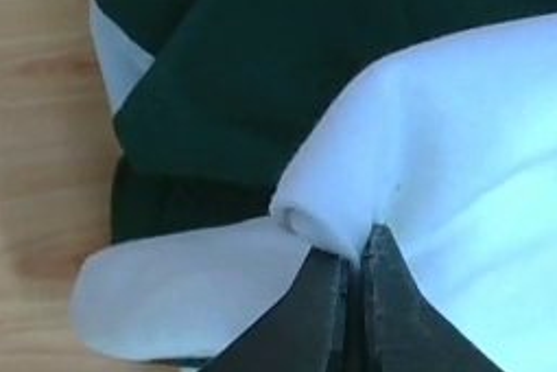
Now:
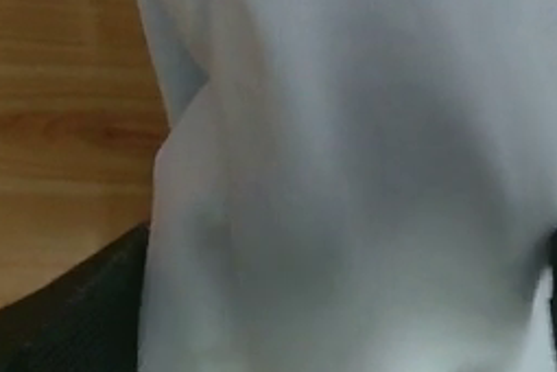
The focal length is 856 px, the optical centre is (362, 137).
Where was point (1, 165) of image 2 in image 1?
[30, 90]
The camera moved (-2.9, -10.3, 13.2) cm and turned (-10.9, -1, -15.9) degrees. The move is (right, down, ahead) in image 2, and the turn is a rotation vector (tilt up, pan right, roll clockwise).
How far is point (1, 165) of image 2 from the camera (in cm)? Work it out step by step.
In image 1: (30, 90)
Lens distortion: small
Corrected for the turn = (30, 90) rotated by (10.9, 1, 15.9) degrees = (84, -166)
Shift in y = -166 − 165 = -331 px
Pixels from centre = -166 − 137 = -303 px
Depth = (focal length × move down − pixels from centre × move ahead) ÷ shift = (856 × (-10.3) − (-303) × 13.2) ÷ (-331) = (-8816.8 − (-3999.6)) ÷ (-331) = -4817.2 ÷ (-331) = 14.6 cm
